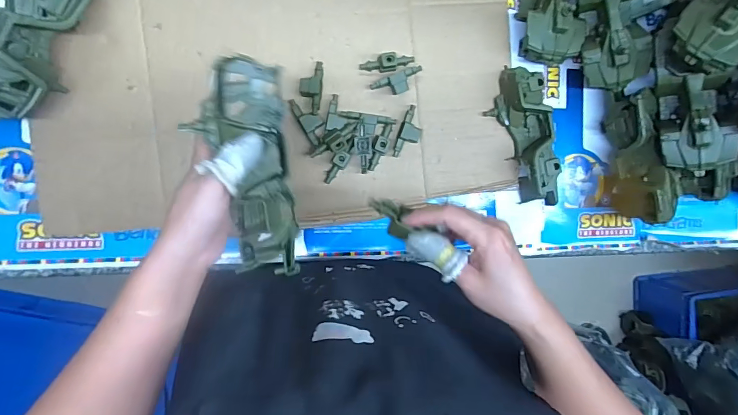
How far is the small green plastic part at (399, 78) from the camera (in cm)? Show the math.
Endpoints: (370, 88), (422, 69)
Real span: about 7.1 cm
Span in the image = sqrt((422 - 370)^2 + (88 - 69)^2) = 55 px
Focal length: about 410 px
Distance from the camera = focal length * real span / span in the image = 410 * 7.1 / 55 = 52.9 cm
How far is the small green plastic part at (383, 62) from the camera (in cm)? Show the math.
Endpoints: (358, 66), (414, 58)
Real span: about 7.1 cm
Span in the image = sqrt((414 - 358)^2 + (66 - 58)^2) = 57 px
Distance from the camera = focal length * real span / span in the image = 410 * 7.1 / 57 = 51.1 cm
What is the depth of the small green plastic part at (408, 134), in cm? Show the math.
Endpoints: (413, 105), (396, 157)
Real span: about 7.1 cm
Span in the image = sqrt((413 - 396)^2 + (157 - 105)^2) = 55 px
Distance from the camera = focal length * real span / span in the image = 410 * 7.1 / 55 = 52.9 cm
